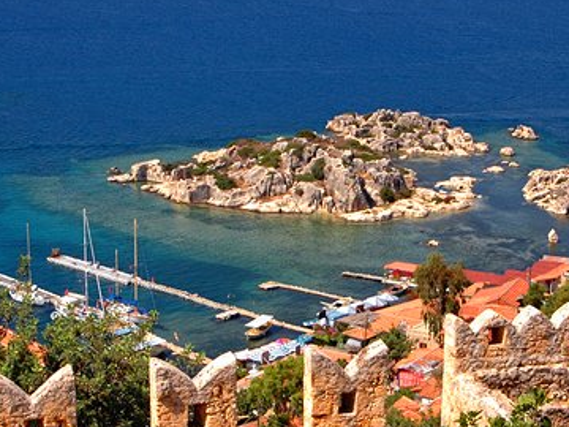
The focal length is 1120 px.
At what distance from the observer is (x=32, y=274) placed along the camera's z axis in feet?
220

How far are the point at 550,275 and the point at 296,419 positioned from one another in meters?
35.4

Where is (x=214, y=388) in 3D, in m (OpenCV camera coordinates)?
(-0.81, 2.03, 13.09)

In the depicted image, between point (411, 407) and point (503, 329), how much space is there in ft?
66.4

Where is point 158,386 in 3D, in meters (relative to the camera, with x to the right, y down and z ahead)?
(-1.43, 1.97, 12.85)

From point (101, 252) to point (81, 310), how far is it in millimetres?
16040

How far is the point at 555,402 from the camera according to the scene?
14.7 metres

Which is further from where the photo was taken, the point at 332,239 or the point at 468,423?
the point at 332,239

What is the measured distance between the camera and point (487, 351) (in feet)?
48.1

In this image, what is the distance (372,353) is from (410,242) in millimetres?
61047

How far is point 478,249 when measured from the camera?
72154 mm

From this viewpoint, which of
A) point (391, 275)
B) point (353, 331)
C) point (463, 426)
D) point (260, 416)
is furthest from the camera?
point (391, 275)

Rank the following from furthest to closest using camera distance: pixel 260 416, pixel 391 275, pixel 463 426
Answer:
pixel 391 275 → pixel 260 416 → pixel 463 426

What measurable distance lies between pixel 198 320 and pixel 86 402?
43.7 metres

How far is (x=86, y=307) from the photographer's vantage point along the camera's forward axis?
57.2 meters

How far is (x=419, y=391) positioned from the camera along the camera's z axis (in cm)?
3970

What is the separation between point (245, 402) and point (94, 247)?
146ft

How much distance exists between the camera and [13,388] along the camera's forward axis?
12.6 metres

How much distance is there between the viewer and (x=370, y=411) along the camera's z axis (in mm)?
13736

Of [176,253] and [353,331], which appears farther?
[176,253]

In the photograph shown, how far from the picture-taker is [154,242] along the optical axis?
7430cm

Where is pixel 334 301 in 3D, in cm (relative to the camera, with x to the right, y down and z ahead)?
(282, 496, 6340)

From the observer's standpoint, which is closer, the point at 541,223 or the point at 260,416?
the point at 260,416
